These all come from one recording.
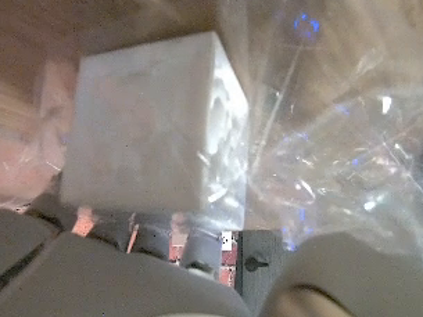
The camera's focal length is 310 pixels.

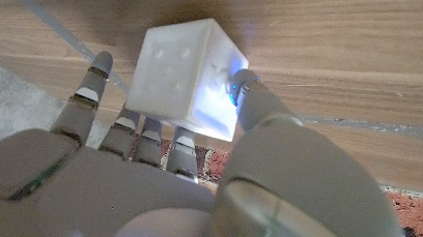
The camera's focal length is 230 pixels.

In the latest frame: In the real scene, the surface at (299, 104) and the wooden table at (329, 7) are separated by 11.0 centimeters, point to point.
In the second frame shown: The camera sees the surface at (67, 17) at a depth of 15.8 centimeters.
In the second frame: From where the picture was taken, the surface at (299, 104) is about 22.0 centimeters away.
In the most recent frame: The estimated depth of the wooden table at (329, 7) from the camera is 11.9 centimeters.
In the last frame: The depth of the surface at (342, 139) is 28.0 centimeters.
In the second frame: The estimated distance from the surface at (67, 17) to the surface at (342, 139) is 29.1 centimeters.
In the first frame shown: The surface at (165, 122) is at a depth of 8.8 centimeters.
